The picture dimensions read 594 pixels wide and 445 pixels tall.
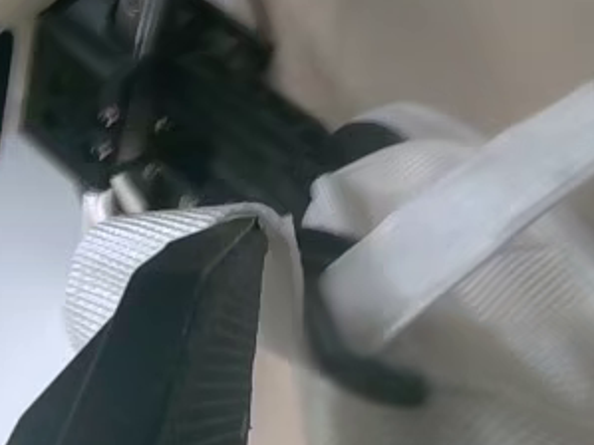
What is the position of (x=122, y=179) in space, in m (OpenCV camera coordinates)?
(-0.042, -0.011, 0.198)

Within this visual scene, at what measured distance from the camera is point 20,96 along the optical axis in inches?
7.65

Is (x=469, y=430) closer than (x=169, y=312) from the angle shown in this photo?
No

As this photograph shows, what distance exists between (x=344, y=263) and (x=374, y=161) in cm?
5.4

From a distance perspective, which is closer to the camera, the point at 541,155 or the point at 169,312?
the point at 169,312

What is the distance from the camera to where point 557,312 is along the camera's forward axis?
0.124m

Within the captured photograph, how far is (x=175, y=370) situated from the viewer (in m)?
0.067

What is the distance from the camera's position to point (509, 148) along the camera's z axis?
0.107 metres

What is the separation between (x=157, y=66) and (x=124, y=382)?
138 millimetres

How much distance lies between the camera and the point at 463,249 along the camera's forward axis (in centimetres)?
10.0

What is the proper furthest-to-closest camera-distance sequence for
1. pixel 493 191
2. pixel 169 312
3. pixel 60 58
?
pixel 60 58 → pixel 493 191 → pixel 169 312

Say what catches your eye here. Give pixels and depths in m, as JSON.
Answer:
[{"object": "loose strap", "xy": [543, 161], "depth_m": 0.103}]

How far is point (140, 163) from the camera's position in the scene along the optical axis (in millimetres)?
197

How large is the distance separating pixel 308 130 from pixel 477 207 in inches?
3.78

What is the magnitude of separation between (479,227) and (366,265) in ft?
0.055

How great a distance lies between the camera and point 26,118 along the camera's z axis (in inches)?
7.88

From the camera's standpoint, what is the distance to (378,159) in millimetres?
163

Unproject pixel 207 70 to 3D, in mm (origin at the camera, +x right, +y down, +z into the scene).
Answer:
(-22, -38, 199)
